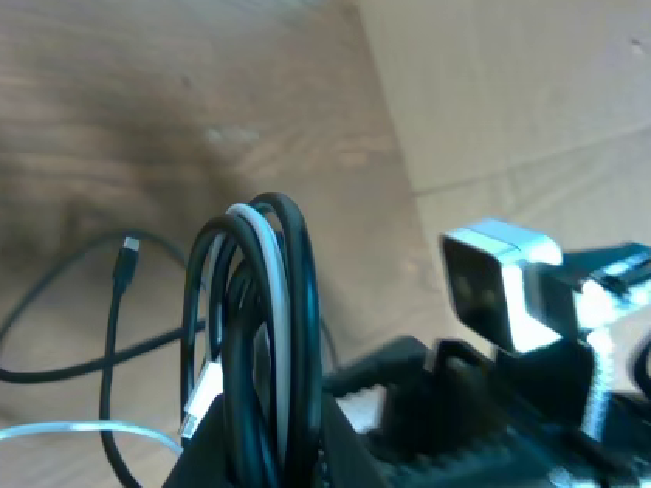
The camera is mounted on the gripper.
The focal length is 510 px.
**what's the real distance pixel 303,64 to pixel 468,296
Reply in plain English.**
About 53.6 cm.

**Is pixel 523,262 more in the foreground than pixel 79,171? (Y/N)**
Y

**What's the camera's distance to pixel 16,353? Reply in plain English.**
25.6 cm or so.

**checking depth order, pixel 303,64 or pixel 459,51 nearer the camera? Reply in plain English.**
Going with pixel 303,64.

